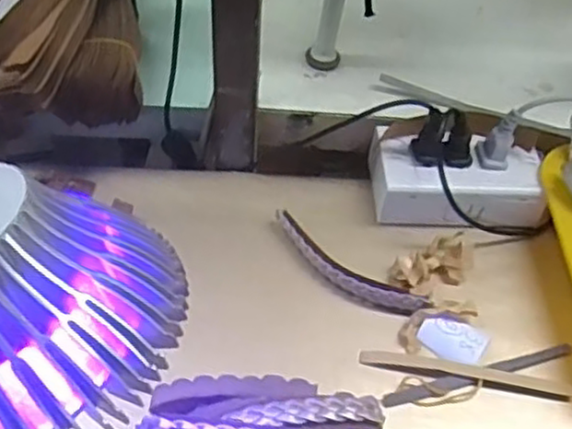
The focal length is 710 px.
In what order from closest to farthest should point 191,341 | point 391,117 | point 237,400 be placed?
point 237,400 < point 191,341 < point 391,117

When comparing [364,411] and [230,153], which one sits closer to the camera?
[364,411]

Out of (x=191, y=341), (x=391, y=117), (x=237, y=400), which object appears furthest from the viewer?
(x=391, y=117)

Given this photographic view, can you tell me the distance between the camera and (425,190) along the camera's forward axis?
506 mm

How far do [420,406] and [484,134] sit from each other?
0.203 m

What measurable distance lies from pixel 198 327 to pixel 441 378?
0.514 feet

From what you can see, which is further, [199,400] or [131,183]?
[131,183]

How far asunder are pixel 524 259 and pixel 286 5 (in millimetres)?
298

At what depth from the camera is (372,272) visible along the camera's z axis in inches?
19.53

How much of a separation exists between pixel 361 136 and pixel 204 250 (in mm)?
158

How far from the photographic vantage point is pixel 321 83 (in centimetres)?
56.7

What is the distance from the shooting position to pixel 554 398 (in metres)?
0.447

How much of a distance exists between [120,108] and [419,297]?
24.7cm

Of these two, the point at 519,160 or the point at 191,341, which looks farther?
the point at 519,160

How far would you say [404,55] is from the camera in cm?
59.1

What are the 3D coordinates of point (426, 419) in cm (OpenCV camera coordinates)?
(8.5, 12.4, 43.0)

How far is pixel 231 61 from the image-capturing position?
18.52 inches

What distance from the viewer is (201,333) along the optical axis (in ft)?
1.488

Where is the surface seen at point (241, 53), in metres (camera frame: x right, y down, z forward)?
(-0.029, -0.105, 0.465)

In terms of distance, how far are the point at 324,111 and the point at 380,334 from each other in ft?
0.595

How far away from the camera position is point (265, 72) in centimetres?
56.6

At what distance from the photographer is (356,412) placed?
31.6 centimetres

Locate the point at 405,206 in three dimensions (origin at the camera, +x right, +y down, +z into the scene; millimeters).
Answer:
(86, -6, 510)
